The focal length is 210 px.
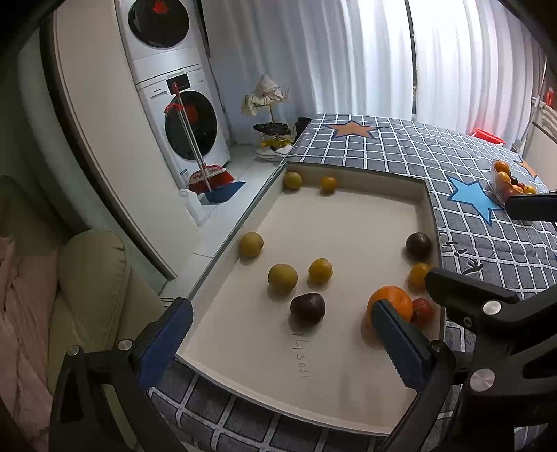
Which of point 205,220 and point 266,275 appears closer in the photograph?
point 266,275

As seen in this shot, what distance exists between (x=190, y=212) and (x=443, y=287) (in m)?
1.21

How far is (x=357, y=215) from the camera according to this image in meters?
0.26

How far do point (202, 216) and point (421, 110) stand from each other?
1.69 m

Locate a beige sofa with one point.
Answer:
[87, 284]

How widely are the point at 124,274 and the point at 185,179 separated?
0.99 meters

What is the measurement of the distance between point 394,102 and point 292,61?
79.5 centimetres

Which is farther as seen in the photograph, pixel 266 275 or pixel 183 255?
pixel 183 255

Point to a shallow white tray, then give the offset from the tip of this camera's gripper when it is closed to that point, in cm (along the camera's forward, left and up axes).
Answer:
[348, 222], offset (11.9, -8.2, 5.3)

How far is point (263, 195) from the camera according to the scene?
26.4 cm

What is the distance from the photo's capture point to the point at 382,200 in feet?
0.88

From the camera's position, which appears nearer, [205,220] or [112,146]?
[112,146]

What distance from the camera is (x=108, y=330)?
1.119 ft

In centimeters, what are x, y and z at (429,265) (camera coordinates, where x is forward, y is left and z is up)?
(17.6, -14.9, -2.8)

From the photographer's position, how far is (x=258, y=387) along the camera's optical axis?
0.14 meters

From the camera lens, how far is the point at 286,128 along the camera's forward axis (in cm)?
148.3

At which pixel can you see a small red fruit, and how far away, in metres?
(422,310), 0.140 metres

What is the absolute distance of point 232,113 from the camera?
1.72 metres

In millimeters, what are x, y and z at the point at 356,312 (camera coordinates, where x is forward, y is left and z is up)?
(171, -66, -65)

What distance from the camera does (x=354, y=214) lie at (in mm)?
258

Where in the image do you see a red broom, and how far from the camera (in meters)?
[216,177], 1.207 meters
